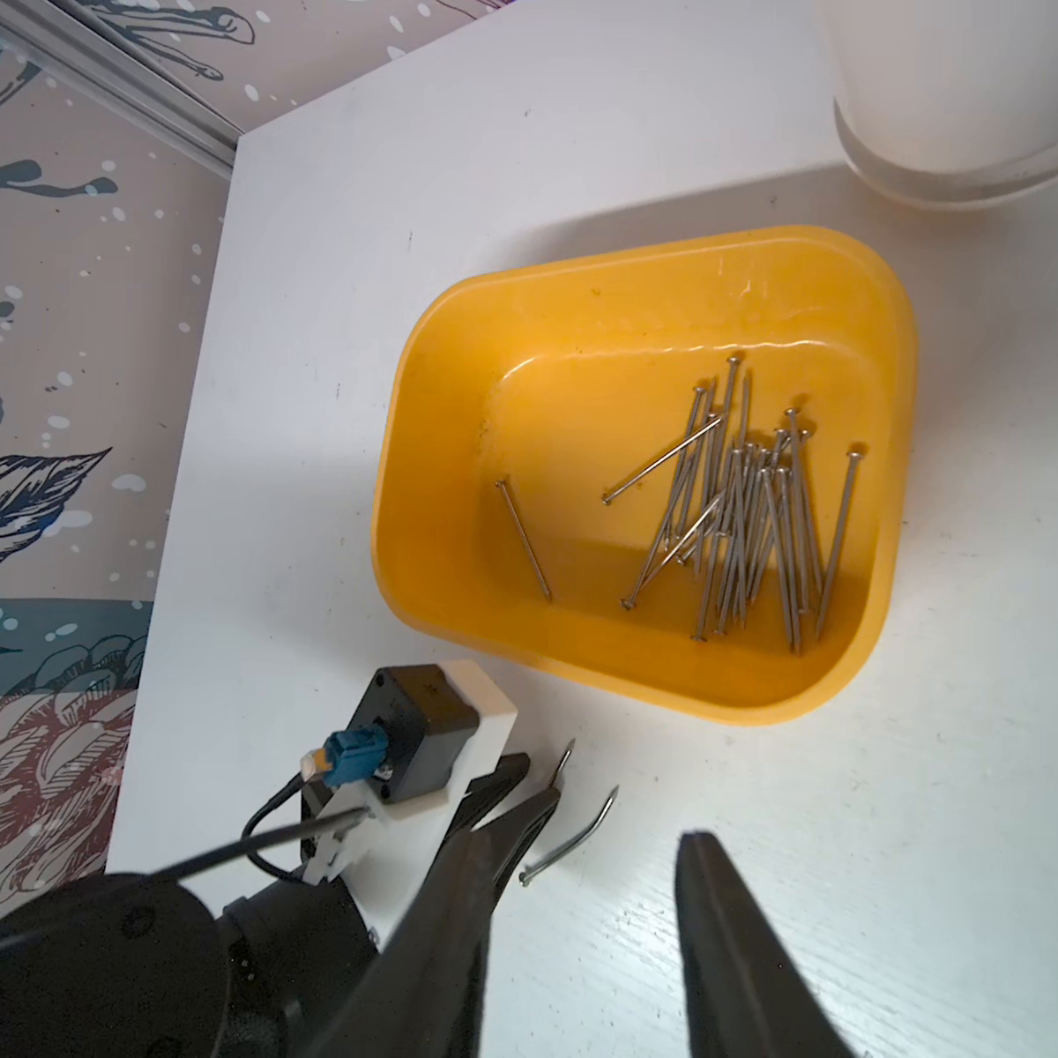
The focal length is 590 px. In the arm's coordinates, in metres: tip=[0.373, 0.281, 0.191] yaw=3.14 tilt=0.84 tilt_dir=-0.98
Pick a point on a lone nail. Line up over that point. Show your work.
Lone nail: at (525, 541)
Going straight down, the gripper lands at: (812, 735)
Gap right in the picture ≈ -0.143 m
Gap up in the picture ≈ 0.087 m
Picture right, in the arm's axes = (cos(yaw), sin(yaw)) = (cos(3.14), sin(3.14)) = (-1.000, 0.002)
Picture up, in the arm's axes = (-sin(yaw), cos(yaw)) = (-0.002, -1.000)
Move = gap right · picture right + gap up · picture up = -0.143 · (-1.000, 0.002) + 0.087 · (-0.002, -1.000) = (0.143, -0.087) m
Goal = tip + move = (0.373, 0.281) + (0.143, -0.087) = (0.516, 0.194) m
Length of the move = √(0.143² + (-0.087)²) = 0.167 m
Lined up to begin with (within 0.02 m)? 0.167 ≥ 0.02, so no
